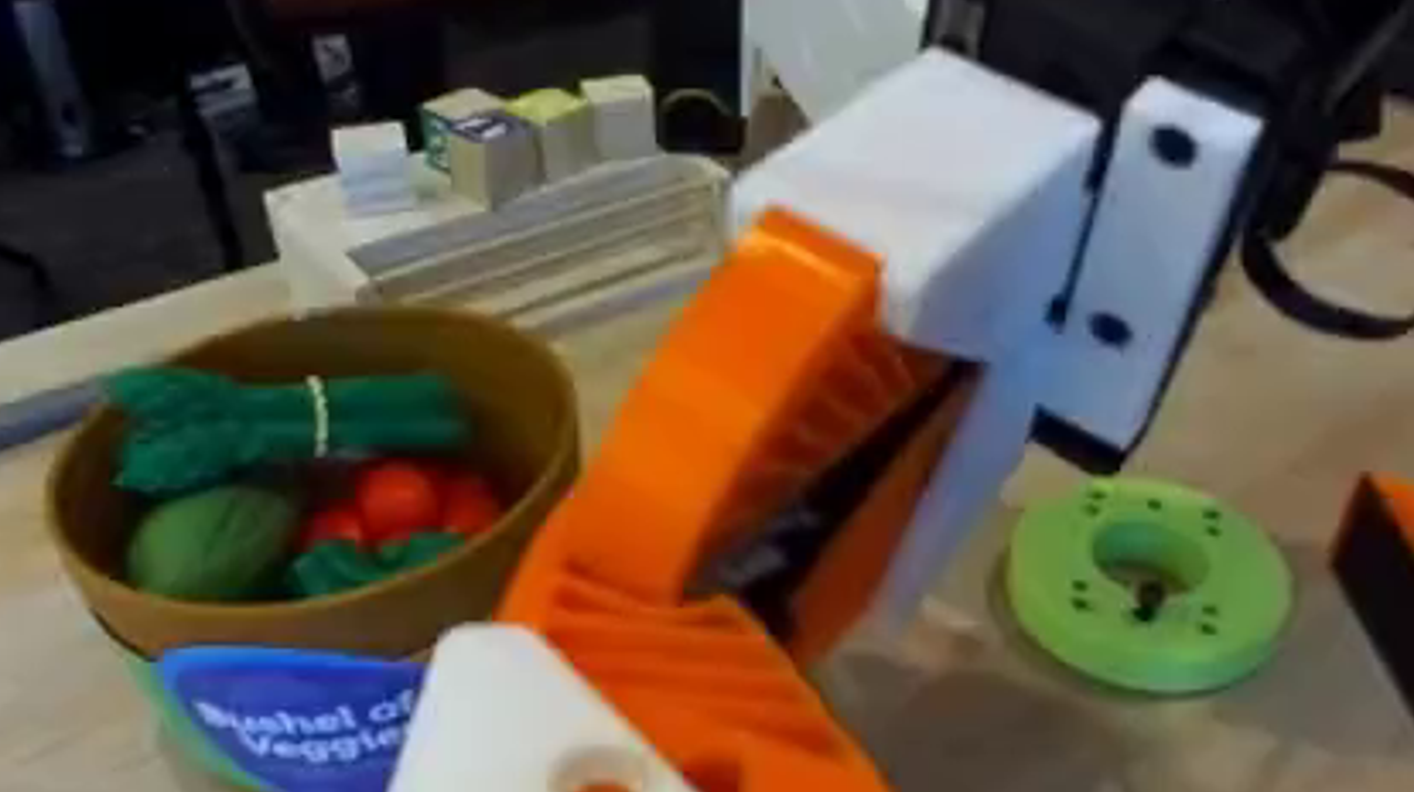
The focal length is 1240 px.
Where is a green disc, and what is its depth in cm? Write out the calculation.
Location: (1149, 575)
Edge pixels: (1010, 569), (1288, 604)
Apparent size = sqrt((1288 - 1010)^2 + (604 - 569)^2) = 280 px
True size ≈ 8.7 cm
Depth = focal length * true size / apparent size = 1240 * 8.7 / 280 = 38.5 cm
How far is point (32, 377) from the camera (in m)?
0.536
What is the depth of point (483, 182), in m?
0.539
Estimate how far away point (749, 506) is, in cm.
16.4
